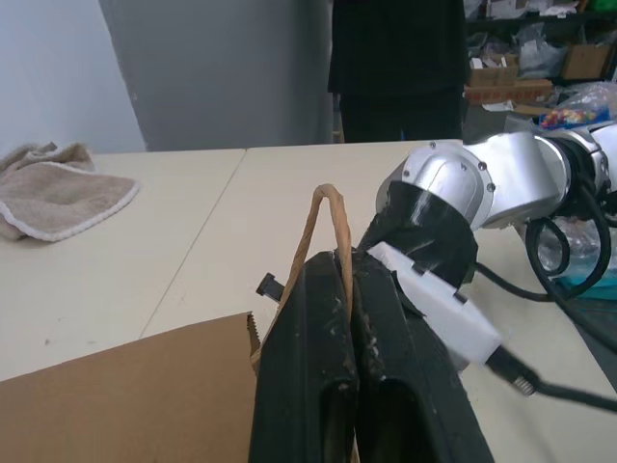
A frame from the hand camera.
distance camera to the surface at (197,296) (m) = 0.38
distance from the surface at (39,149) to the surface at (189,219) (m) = 0.35
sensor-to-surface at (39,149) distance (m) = 0.64
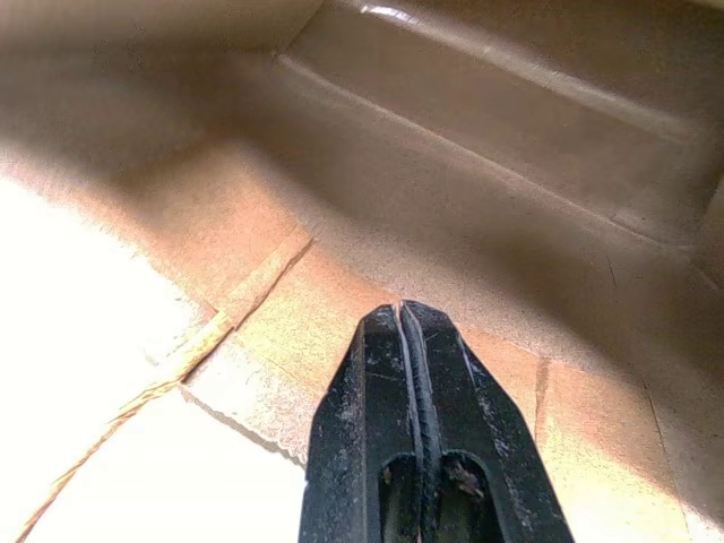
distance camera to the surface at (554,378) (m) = 0.12
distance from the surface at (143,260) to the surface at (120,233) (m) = 0.01
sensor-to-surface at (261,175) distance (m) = 0.15
